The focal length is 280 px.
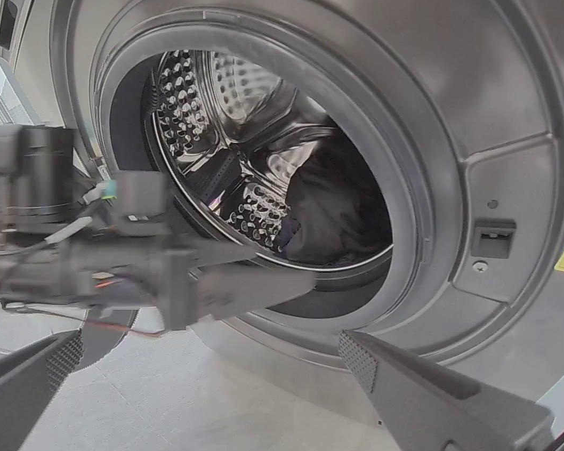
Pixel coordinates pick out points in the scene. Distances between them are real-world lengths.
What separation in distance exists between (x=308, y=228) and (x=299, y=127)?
0.223 metres

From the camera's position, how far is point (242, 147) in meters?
0.557

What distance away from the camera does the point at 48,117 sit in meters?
0.264

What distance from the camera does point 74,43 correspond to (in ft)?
0.529

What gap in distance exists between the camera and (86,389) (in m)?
0.600

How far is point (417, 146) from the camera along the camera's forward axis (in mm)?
124

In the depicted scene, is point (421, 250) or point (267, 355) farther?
point (267, 355)

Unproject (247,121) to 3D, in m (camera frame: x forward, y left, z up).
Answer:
(0.513, 0.062, 0.201)

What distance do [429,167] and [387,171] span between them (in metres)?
0.021

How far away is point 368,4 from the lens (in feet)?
0.294

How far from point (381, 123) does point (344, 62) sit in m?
0.032

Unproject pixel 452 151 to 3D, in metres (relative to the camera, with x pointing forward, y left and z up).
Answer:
(0.119, -0.079, 0.031)

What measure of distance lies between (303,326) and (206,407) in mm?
411

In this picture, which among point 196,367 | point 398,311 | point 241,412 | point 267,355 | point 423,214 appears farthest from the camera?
point 196,367

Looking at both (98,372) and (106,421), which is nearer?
(106,421)

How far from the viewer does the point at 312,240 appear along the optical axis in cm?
33.3

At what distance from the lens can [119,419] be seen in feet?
1.731

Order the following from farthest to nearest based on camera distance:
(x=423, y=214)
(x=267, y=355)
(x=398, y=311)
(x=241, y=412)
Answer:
(x=241, y=412), (x=267, y=355), (x=398, y=311), (x=423, y=214)

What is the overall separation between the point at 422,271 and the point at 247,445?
1.664 ft

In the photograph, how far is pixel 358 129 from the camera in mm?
127

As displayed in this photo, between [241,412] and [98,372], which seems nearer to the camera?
[241,412]

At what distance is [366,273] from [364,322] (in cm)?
5.9

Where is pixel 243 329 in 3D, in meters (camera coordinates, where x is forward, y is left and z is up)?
(0.388, 0.050, -0.149)
